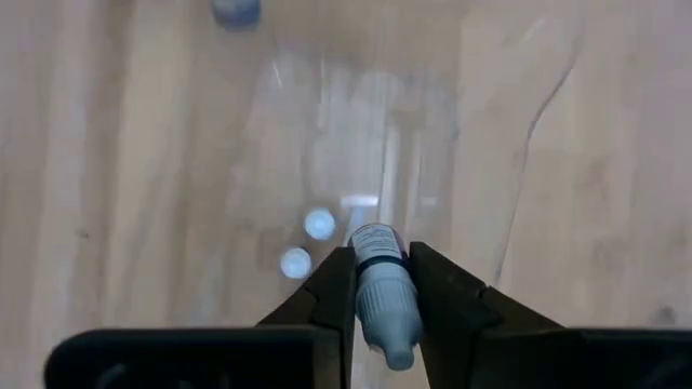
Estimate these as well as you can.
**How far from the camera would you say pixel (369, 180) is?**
Its depth is about 24.4 centimetres.

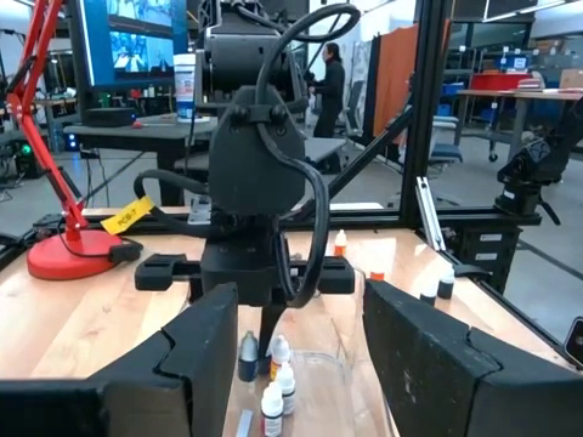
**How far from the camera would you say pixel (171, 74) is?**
Its depth is about 146.0 centimetres.

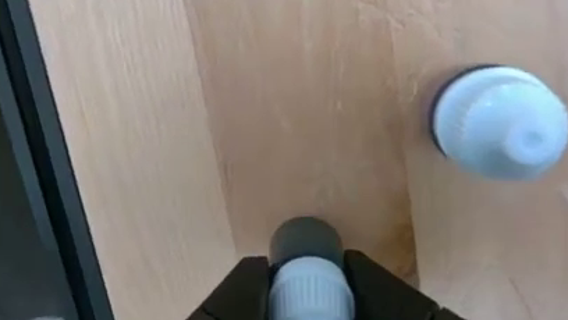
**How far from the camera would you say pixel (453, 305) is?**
Its depth is about 10.9 centimetres.

